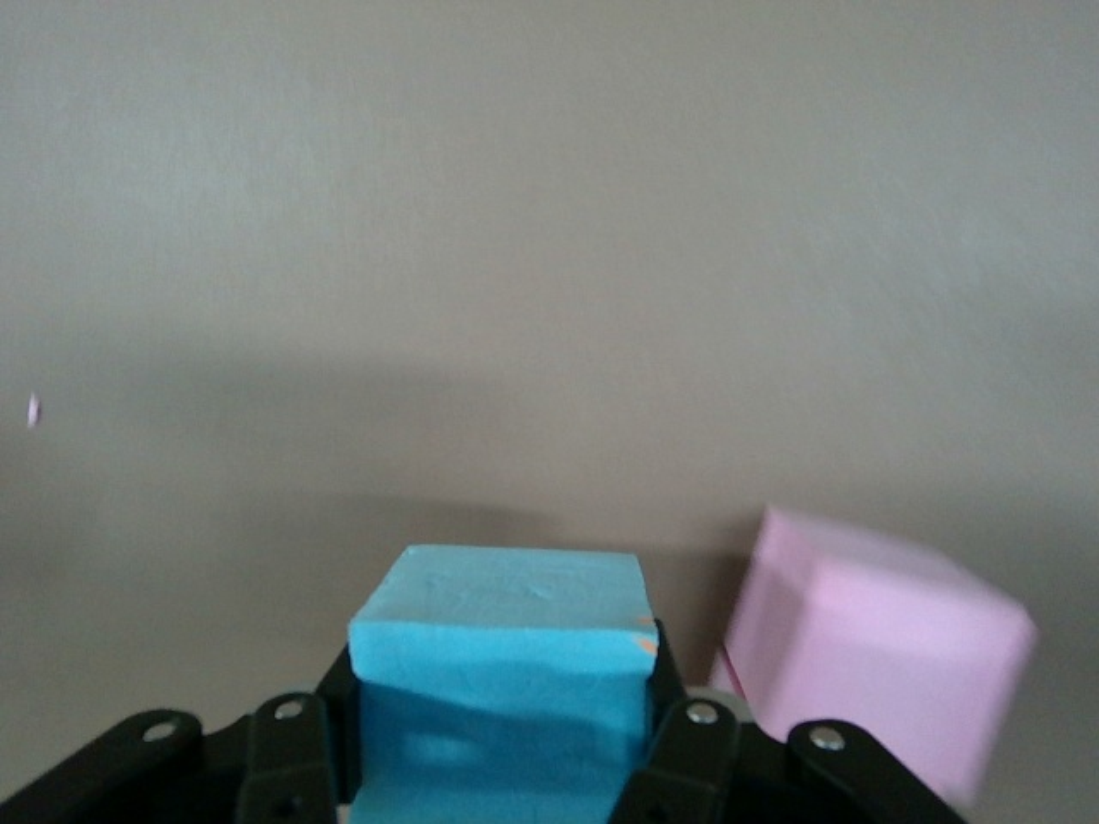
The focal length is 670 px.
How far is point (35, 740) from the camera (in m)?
0.29
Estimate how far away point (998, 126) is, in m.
0.22
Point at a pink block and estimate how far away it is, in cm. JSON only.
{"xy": [861, 627], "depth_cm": 19.0}
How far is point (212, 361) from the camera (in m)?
0.26
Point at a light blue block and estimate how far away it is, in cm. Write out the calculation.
Location: (502, 661)
Edges: (363, 684), (644, 684)
Size in pixels = 644 − 363 = 281 px
Real size ≈ 5.2 cm
Distance from the camera = focal length × real size / size in pixels = 670 × 5.2 / 281 = 12.4 cm
